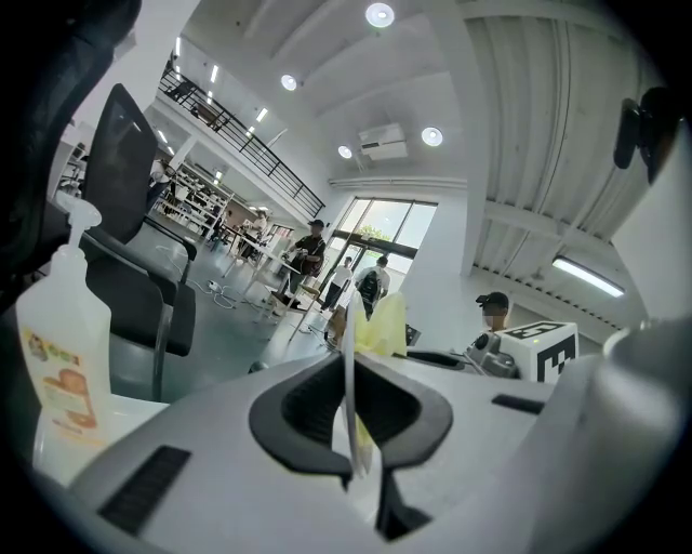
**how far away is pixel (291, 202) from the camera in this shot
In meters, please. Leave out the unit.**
5.434

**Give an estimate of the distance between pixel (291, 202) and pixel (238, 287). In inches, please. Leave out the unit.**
164.3

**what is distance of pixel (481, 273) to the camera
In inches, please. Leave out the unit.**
112.6

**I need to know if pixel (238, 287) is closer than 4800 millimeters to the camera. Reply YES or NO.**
YES

